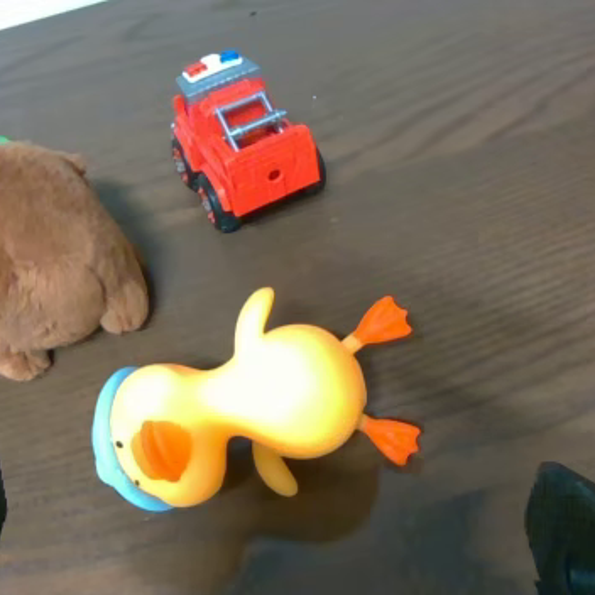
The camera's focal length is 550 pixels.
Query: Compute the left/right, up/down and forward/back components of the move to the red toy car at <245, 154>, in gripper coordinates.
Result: Left by 0.3 inches, up by 1.1 inches, forward by 7.5 inches.
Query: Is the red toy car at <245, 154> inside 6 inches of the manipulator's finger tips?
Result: Nope.
